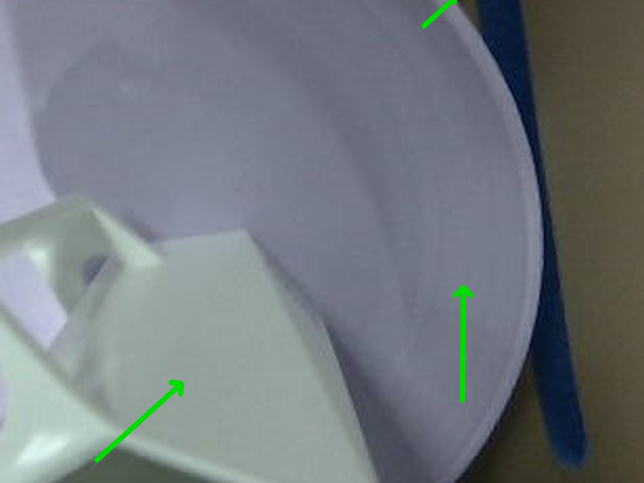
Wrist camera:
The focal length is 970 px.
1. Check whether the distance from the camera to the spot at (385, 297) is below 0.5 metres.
yes
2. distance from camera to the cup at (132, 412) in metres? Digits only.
0.145
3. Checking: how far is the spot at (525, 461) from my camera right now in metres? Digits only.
0.275
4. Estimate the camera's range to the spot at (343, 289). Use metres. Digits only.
0.244
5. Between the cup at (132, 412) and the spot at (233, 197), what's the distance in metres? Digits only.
0.096
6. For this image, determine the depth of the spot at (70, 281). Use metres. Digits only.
0.206
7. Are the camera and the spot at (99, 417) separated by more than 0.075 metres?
yes
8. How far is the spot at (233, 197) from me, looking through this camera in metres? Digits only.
0.234
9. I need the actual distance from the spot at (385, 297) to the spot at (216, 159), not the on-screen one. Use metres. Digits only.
0.055
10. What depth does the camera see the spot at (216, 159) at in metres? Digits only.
0.230
